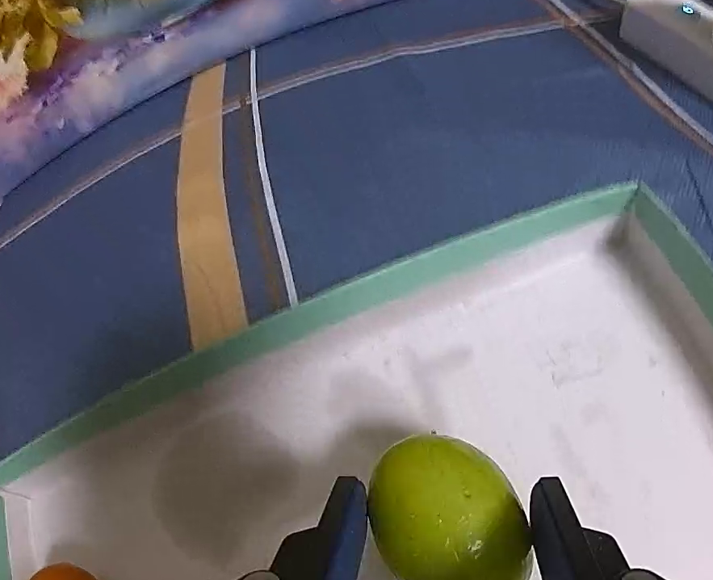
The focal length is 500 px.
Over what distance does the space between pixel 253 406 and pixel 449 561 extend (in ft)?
0.305

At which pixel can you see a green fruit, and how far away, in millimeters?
[450,524], 96 millimeters

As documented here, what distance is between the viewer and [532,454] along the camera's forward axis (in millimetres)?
134

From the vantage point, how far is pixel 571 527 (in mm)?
80

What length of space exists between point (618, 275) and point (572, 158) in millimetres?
58

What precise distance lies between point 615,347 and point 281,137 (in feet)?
0.578

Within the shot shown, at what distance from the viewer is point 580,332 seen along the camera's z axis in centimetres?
14.9

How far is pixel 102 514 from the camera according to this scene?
0.160 metres

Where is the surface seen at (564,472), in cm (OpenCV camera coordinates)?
(6.0, 5.3, 12.8)

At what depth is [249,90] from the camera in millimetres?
270

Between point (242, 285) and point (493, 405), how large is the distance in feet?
0.347

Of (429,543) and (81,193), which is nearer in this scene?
(429,543)

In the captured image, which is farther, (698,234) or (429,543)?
(698,234)

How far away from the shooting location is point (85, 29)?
10.38 inches

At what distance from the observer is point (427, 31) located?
0.265m

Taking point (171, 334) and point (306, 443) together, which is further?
point (171, 334)

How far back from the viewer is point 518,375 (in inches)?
5.82

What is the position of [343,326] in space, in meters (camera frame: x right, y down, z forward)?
(-0.004, 0.012, 0.159)
